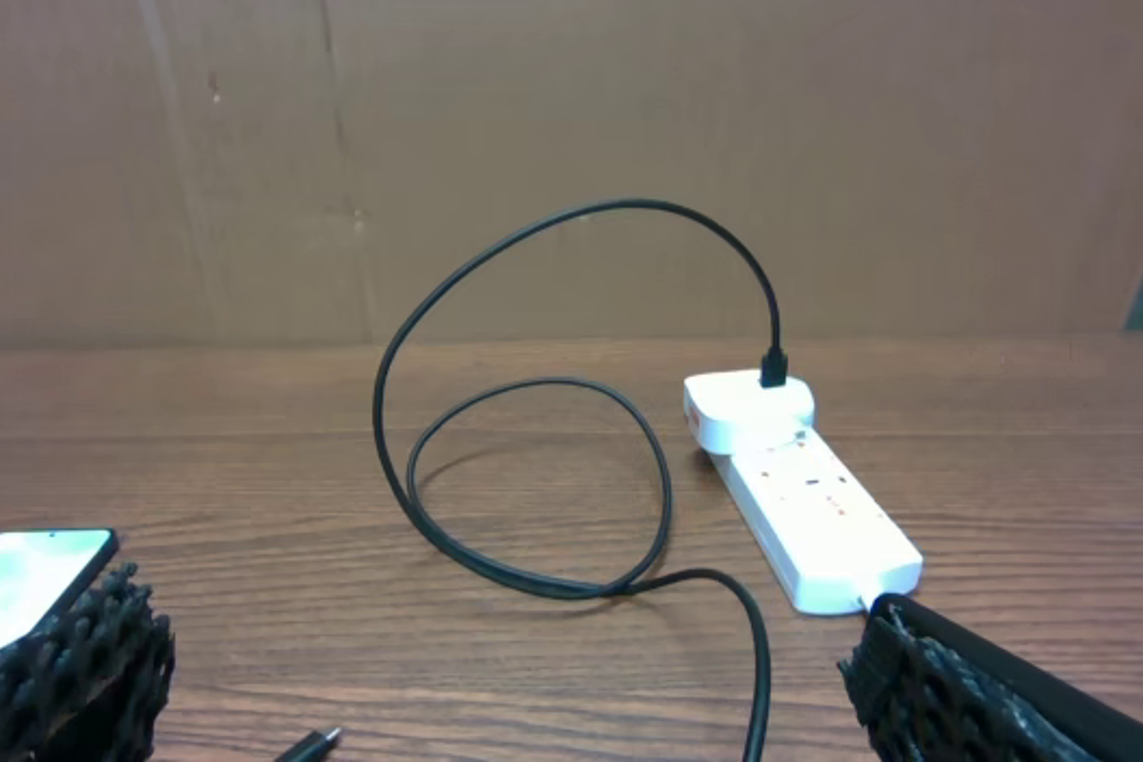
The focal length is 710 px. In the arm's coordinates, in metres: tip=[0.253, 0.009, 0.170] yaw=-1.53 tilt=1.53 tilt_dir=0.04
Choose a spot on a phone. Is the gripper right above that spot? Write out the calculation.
Phone: at (31, 570)
Going straight down, the gripper lands: below the image
Gap right in the image ≈ -0.270 m
Gap up in the image ≈ 0.212 m
Image right, in the arm's axes = (cos(yaw), sin(yaw)) = (cos(-1.53), sin(-1.53)) = (0.041, -0.999)
Image up, in the arm's axes = (-sin(yaw), cos(yaw)) = (0.999, 0.041)
Move = gap right × image right + gap up × image up = -0.270 × (0.041, -0.999) + 0.212 × (0.999, 0.041) = (0.201, 0.278) m
Target = tip + move = (0.253, 0.009) + (0.201, 0.278) = (0.454, 0.287) m
Length of the move = √(0.201² + 0.278²) = 0.343 m
Lined up (within 0.02 m)? 0.343 ≥ 0.02, so no
